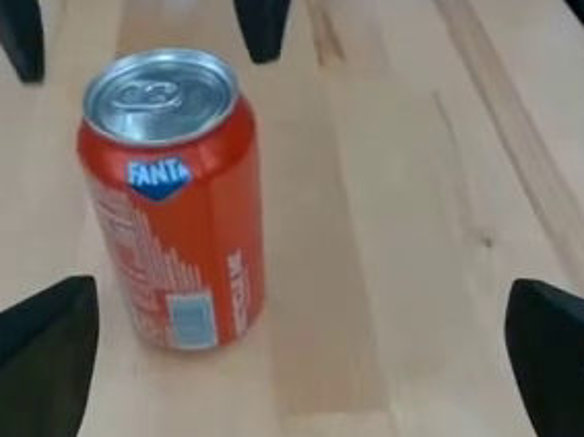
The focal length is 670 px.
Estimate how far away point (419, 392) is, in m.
0.279
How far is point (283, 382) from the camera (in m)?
0.288
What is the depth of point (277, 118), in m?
0.415
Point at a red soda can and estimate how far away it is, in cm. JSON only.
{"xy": [170, 200], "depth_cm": 22.6}
